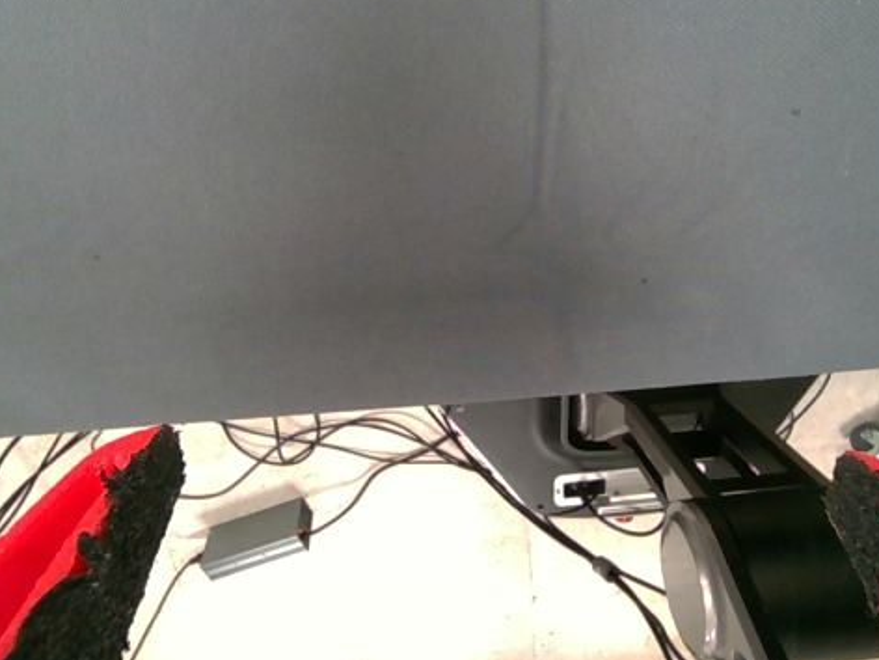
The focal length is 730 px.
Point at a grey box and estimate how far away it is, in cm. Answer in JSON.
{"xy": [248, 541], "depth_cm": 139.2}
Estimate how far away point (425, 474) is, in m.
1.39
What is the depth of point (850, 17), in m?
0.19
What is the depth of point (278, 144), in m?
0.19
